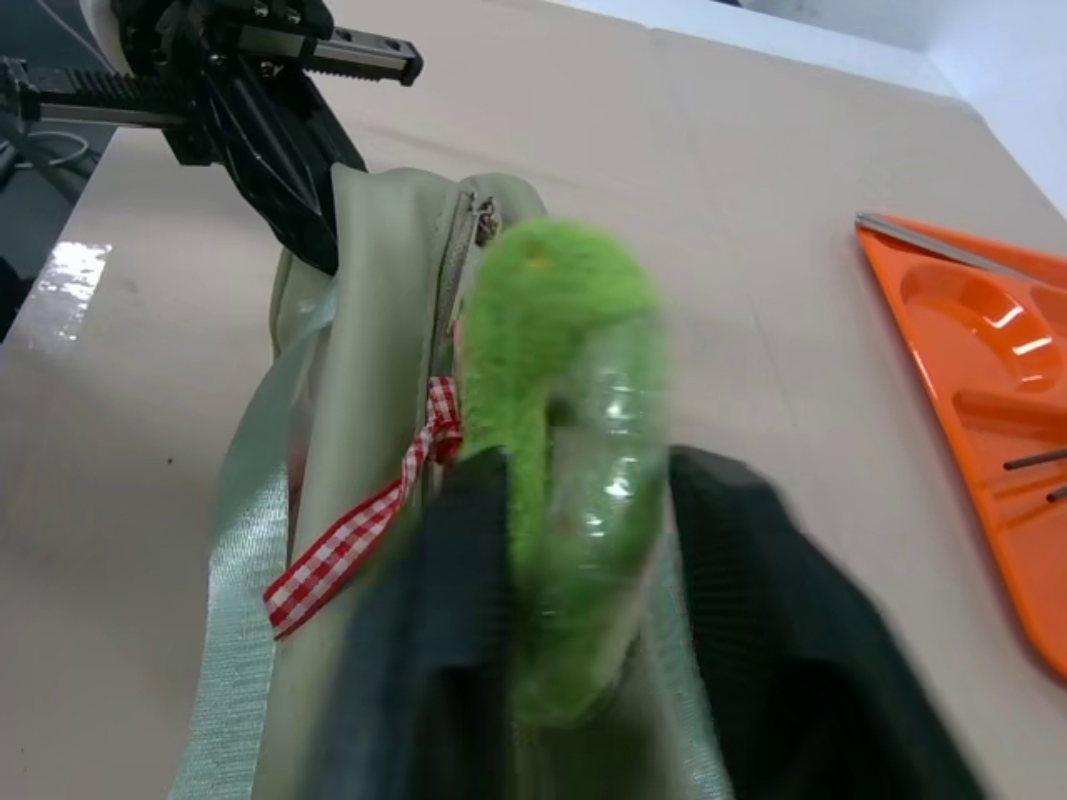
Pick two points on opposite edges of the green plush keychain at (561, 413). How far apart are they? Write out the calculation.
Actual span ≈ 7.4 cm
Edges: (558, 220), (566, 723)
Apparent span = √((566 - 558)² + (723 - 220)²) = 503 px
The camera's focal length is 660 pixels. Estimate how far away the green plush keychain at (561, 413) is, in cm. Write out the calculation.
Depth = focal length · actual span / apparent span = 660 · 7.4 / 503 = 9.7 cm
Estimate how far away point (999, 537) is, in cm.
33.3
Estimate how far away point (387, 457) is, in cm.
12.6
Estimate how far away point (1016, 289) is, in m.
0.48
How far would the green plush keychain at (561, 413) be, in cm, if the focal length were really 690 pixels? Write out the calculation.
Depth = focal length · actual span / apparent span = 690 · 7.4 / 503 = 10.2 cm
